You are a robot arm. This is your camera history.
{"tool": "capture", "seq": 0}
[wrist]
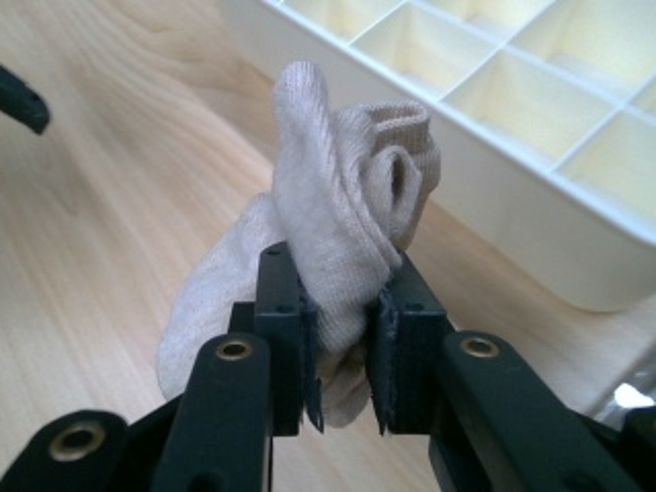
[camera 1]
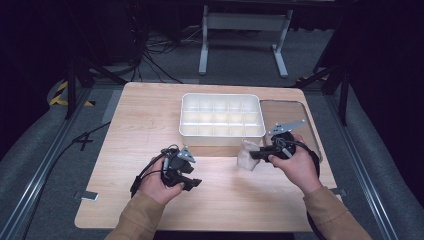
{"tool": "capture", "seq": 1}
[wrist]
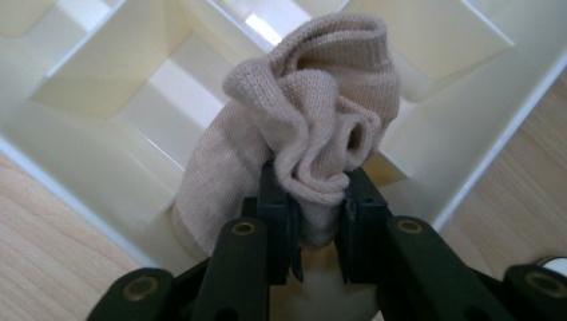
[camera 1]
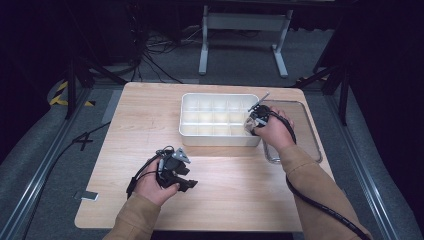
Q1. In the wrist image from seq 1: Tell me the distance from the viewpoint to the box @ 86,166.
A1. 85 millimetres from the camera.

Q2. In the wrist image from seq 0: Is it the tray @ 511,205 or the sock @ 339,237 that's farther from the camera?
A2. The tray is deeper.

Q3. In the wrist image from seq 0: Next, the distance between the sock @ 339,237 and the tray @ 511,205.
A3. Around 119 millimetres, point to point.

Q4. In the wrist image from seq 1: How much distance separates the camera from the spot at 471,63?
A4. 125 millimetres.

